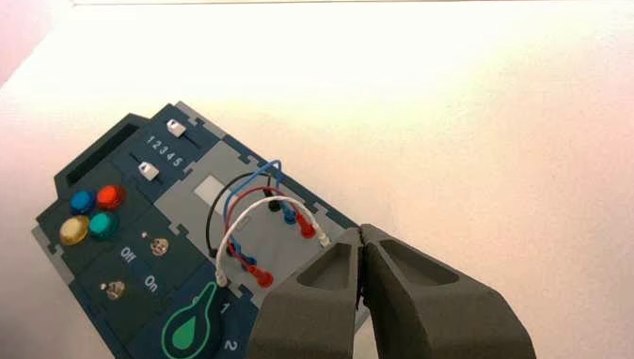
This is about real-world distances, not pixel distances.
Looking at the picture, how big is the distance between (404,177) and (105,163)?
35.3 cm

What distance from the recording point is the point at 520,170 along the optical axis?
1.440 feet

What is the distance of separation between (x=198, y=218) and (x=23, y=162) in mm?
435

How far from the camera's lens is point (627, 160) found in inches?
16.29

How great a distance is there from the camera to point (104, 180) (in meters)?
0.47

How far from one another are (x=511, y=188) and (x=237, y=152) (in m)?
0.30

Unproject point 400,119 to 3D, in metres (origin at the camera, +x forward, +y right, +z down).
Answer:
(0.517, 0.109, -0.078)

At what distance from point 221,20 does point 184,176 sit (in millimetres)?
418

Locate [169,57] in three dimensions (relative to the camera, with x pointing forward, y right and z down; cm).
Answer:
(71.2, -25.9, -21.6)

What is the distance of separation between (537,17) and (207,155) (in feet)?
1.63

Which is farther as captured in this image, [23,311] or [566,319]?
[23,311]

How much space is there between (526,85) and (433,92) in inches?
4.59

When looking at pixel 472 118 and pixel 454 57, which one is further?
pixel 454 57

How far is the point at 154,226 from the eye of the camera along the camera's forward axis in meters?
0.41

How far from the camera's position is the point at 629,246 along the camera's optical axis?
37.0cm

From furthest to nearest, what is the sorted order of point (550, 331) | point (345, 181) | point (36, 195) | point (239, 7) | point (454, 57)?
point (239, 7) > point (36, 195) > point (454, 57) > point (345, 181) > point (550, 331)

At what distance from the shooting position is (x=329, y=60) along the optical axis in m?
0.61

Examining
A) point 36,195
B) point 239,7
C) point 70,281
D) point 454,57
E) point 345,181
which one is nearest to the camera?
point 70,281

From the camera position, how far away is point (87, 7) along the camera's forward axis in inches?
35.14

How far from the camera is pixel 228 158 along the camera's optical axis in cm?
43.8

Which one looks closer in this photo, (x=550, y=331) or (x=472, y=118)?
(x=550, y=331)

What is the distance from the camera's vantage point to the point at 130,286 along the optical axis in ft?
1.26

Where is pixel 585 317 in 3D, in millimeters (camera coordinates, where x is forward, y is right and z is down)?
(350, 242, 124)
